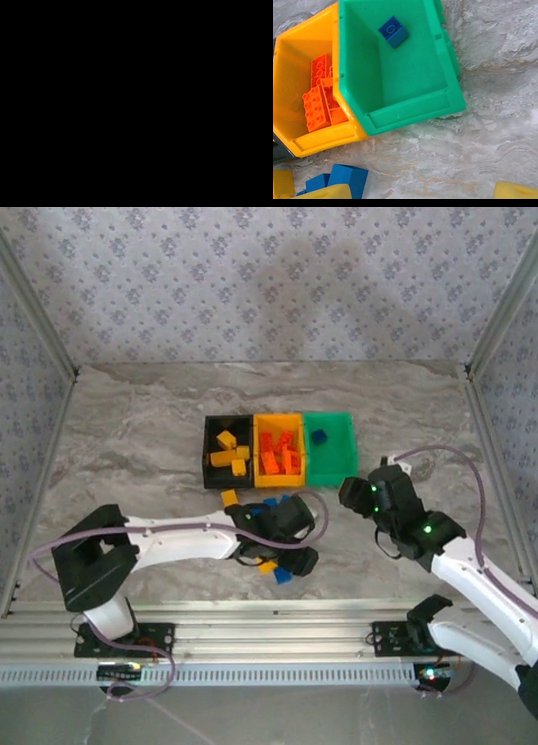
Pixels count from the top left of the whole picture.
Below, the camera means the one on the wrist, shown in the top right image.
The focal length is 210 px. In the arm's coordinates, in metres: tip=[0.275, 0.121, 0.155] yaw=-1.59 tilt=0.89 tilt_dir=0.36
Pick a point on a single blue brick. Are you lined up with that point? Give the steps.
Single blue brick: at (393, 29)
Where the gripper would land, going straight down: (480, 193)
Gap right in the image ~ -0.093 m
Gap up in the image ~ 0.224 m
Image right, in the arm's axes = (cos(yaw), sin(yaw)) = (cos(-1.59), sin(-1.59)) = (-0.019, -1.000)
Image up, in the arm's axes = (-sin(yaw), cos(yaw)) = (1.000, -0.019)
Move = gap right * image right + gap up * image up = -0.093 * (-0.019, -1.000) + 0.224 * (1.000, -0.019) = (0.226, 0.089) m
New position = tip + move = (0.275, 0.121) + (0.226, 0.089) = (0.501, 0.210) m
Distance to move = sqrt(0.226**2 + 0.089**2) = 0.243 m
Lined up (within 0.02 m)? 0.243 >= 0.02, so no
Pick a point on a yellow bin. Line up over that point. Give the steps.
Yellow bin: at (287, 59)
Where the gripper would land, going straight down: (480, 193)
Gap right in the image ~ -0.244 m
Gap up in the image ~ 0.188 m
Image right, in the arm's axes = (cos(yaw), sin(yaw)) = (cos(-1.59), sin(-1.59)) = (-0.019, -1.000)
Image up, in the arm's axes = (-sin(yaw), cos(yaw)) = (1.000, -0.019)
Move = gap right * image right + gap up * image up = -0.244 * (-0.019, -1.000) + 0.188 * (1.000, -0.019) = (0.193, 0.240) m
New position = tip + move = (0.275, 0.121) + (0.193, 0.240) = (0.468, 0.361) m
Distance to move = sqrt(0.193**2 + 0.240**2) = 0.308 m
Lined up to begin with (within 0.02 m)? 0.308 >= 0.02, so no
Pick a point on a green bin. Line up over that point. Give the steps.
Green bin: at (409, 76)
Where the gripper would land, going straight down: (480, 193)
Gap right in the image ~ -0.076 m
Gap up in the image ~ 0.152 m
Image right, in the arm's axes = (cos(yaw), sin(yaw)) = (cos(-1.59), sin(-1.59)) = (-0.019, -1.000)
Image up, in the arm's axes = (-sin(yaw), cos(yaw)) = (1.000, -0.019)
Move = gap right * image right + gap up * image up = -0.076 * (-0.019, -1.000) + 0.152 * (1.000, -0.019) = (0.153, 0.073) m
New position = tip + move = (0.275, 0.121) + (0.153, 0.073) = (0.428, 0.194) m
Distance to move = sqrt(0.153**2 + 0.073**2) = 0.170 m
Lined up to begin with (within 0.02 m)? 0.170 >= 0.02, so no
